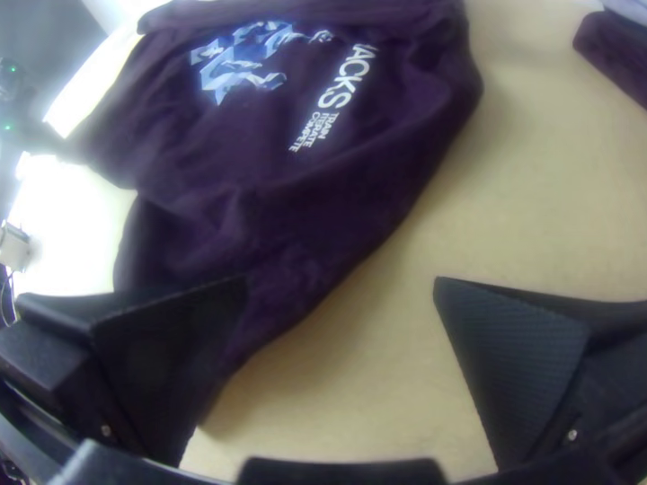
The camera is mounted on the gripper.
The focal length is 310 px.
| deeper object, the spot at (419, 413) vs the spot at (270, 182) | The spot at (270, 182). |
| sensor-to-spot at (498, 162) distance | 19 centimetres. |
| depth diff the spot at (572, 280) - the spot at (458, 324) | 5 centimetres. |
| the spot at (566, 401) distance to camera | 4 centimetres. |
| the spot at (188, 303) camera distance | 7 centimetres. |
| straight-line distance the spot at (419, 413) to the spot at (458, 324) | 9 centimetres. |
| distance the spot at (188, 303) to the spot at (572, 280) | 20 centimetres. |
